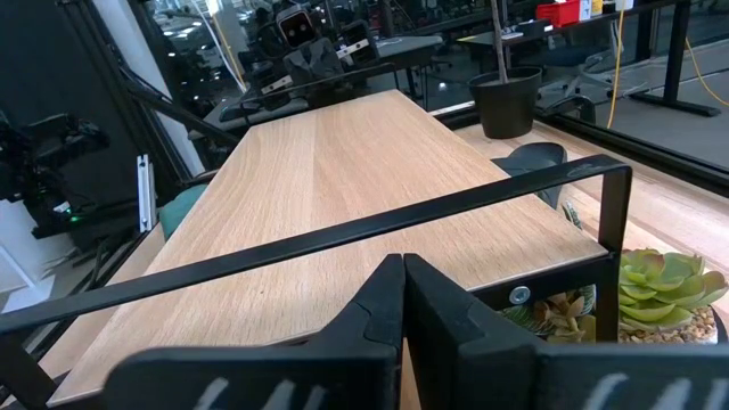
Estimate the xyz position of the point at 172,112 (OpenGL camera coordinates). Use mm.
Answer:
(-368, 174, -677)

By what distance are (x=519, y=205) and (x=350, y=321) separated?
12.2cm

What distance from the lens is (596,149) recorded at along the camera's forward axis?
527mm

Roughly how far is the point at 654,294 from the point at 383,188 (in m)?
0.154

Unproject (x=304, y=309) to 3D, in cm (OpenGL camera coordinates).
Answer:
(-2.5, -3.8, -13.5)

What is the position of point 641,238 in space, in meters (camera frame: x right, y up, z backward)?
(0.252, -0.030, -0.341)

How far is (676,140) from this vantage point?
7.931ft

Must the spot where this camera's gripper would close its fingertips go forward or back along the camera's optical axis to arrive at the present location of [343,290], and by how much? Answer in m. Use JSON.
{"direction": "forward", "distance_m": 0.031}

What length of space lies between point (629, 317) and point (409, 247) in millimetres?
128

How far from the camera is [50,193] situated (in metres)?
0.733

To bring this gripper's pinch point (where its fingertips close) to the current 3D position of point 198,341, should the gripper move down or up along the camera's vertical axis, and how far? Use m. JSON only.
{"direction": "down", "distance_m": 0.030}

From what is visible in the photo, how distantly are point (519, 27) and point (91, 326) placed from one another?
2.657m

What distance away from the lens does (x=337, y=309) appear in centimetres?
13.2

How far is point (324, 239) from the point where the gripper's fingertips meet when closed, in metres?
0.031

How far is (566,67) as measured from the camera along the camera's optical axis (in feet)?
11.321

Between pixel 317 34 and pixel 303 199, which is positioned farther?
pixel 317 34

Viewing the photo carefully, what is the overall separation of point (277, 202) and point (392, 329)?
0.189m

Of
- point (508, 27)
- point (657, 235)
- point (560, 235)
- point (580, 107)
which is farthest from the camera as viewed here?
point (508, 27)

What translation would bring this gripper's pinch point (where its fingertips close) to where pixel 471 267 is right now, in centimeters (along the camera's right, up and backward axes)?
(2.6, -0.4, -2.7)

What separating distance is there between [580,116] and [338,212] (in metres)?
0.599

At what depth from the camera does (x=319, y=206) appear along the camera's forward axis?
0.711ft

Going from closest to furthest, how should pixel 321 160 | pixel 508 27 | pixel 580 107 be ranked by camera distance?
1. pixel 321 160
2. pixel 580 107
3. pixel 508 27

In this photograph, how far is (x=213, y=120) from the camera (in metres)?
0.717

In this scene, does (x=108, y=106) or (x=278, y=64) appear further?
(x=108, y=106)

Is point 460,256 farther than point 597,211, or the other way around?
point 597,211

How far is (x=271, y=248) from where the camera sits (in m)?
0.128

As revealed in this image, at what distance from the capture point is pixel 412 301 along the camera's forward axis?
8.7 cm
